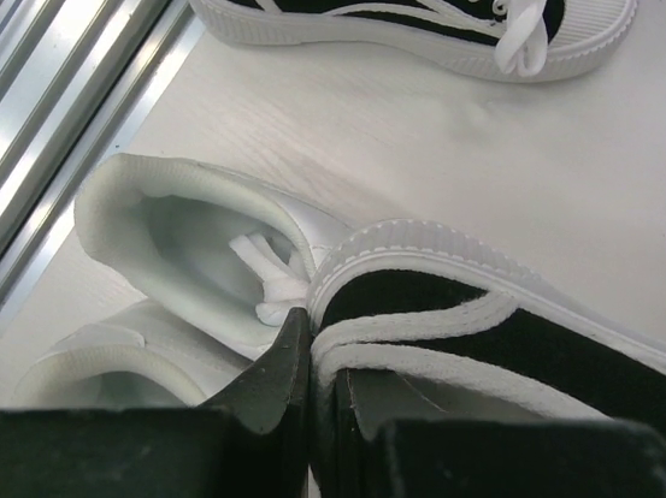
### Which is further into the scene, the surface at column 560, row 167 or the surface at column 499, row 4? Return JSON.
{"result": "surface at column 560, row 167"}

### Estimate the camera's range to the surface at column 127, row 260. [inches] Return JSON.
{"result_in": 7.8}

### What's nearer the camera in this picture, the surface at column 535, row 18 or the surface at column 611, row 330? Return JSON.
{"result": "surface at column 611, row 330"}

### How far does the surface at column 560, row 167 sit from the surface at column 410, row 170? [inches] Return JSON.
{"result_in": 3.6}

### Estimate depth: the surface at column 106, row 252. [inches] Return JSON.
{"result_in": 7.6}

